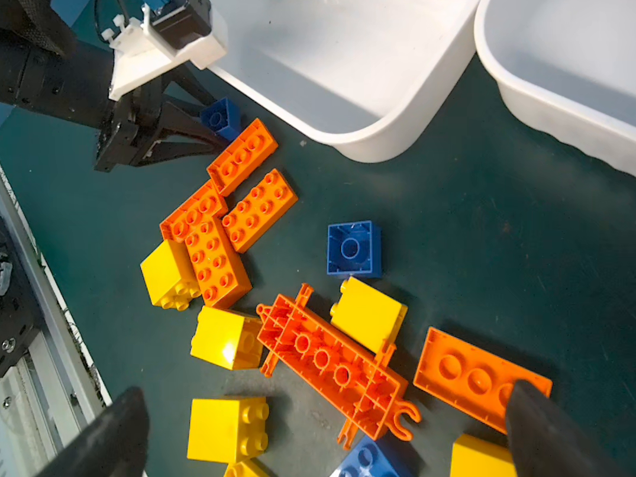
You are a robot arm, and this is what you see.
**Distance of the orange brick at 242,152 from the lens, in cm?**
35.3cm

**The small blue brick at 222,115: still ahead of the fingertips after they advance 40cm in the direction they face? (yes/no)**
no

**How far apart sideways are the gripper tips and the orange brick at 242,152, and in what direction, in cm?**
left by 6.3cm

**Would the gripper have to move left or right to meet the small blue brick at 222,115?**
left

